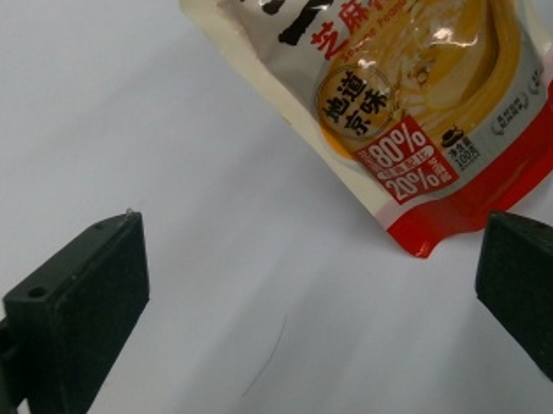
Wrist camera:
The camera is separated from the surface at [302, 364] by 133 millimetres.
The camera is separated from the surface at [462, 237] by 152 millimetres.
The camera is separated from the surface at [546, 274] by 72 millimetres.
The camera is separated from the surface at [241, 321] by 143 millimetres.
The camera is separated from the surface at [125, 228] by 79 millimetres.
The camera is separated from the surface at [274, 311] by 144 millimetres.
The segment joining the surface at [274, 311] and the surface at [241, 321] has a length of 13 millimetres.
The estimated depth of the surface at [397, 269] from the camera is 147 millimetres.
